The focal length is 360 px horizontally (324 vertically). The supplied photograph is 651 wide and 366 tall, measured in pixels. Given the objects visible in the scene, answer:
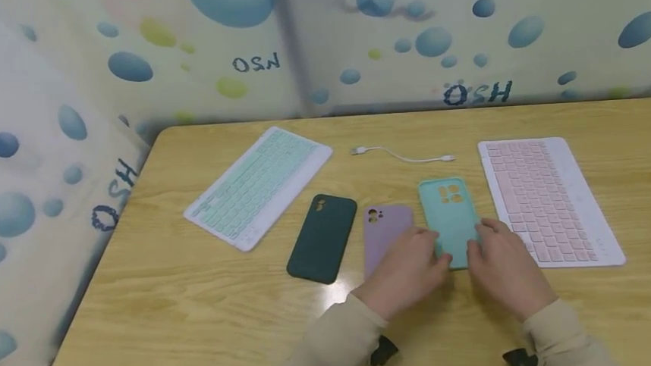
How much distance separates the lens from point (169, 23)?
533 mm

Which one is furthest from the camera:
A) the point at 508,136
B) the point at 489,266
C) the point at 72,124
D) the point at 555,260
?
the point at 508,136

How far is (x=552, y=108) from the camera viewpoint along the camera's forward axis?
2.150 ft

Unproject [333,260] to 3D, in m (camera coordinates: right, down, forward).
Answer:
(0.012, 0.123, 0.536)

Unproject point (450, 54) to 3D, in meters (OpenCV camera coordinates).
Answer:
(0.217, -0.247, 0.591)

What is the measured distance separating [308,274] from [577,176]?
17.76 inches

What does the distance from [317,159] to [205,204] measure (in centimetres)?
20.5

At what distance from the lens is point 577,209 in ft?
1.710

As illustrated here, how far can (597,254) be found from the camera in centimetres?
48.3

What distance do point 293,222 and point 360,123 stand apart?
0.840 feet

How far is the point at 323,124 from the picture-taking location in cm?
70.6

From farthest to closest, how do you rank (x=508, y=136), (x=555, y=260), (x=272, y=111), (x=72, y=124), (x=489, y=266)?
(x=272, y=111) → (x=508, y=136) → (x=72, y=124) → (x=555, y=260) → (x=489, y=266)

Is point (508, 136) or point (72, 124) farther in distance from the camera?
point (508, 136)

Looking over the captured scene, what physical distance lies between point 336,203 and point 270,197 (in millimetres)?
113

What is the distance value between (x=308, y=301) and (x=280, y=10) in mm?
466

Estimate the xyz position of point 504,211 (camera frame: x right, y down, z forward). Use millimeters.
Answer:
(273, 49, 540)

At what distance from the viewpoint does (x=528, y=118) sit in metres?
0.643

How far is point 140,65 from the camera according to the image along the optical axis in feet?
2.004

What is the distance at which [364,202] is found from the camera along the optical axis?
584 millimetres

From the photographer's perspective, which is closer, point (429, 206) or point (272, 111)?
point (429, 206)

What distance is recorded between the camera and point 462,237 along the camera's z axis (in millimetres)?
531

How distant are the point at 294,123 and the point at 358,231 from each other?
0.948 ft

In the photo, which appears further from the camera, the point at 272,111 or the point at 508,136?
the point at 272,111
